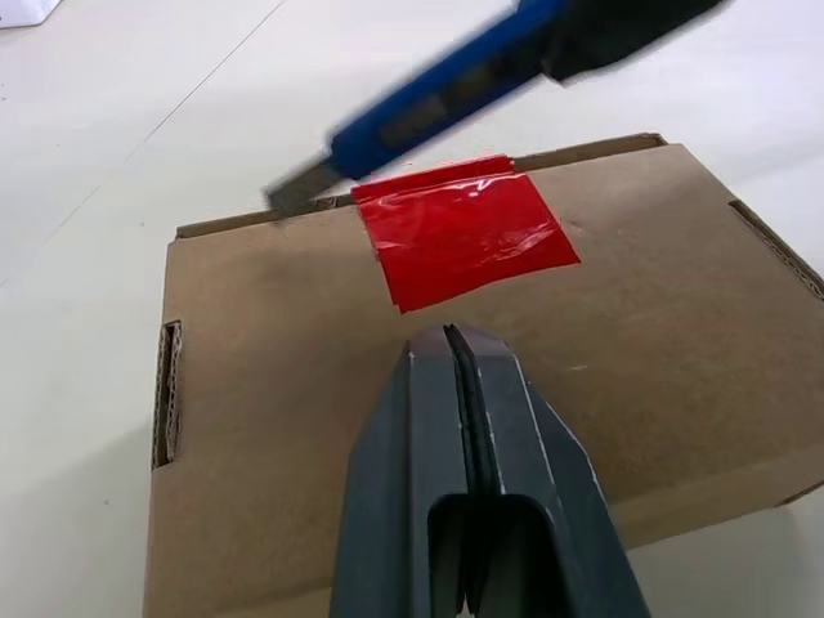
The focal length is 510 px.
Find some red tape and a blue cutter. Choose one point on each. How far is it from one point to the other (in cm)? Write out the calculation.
Red tape: at (464, 229), depth ~ 13.7 cm
Blue cutter: at (438, 97), depth ~ 12.7 cm
Offset across the image ~ 3.3 cm
Depth offset = 13.7 - 12.7 = 1.0 cm
Total distance = sqrt(offset across the image**2 + depth offset**2) = sqrt(3.3**2 + 1.0**2) = 3.4 cm
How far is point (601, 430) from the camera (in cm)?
9.5
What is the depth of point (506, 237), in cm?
13.4
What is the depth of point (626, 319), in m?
0.11
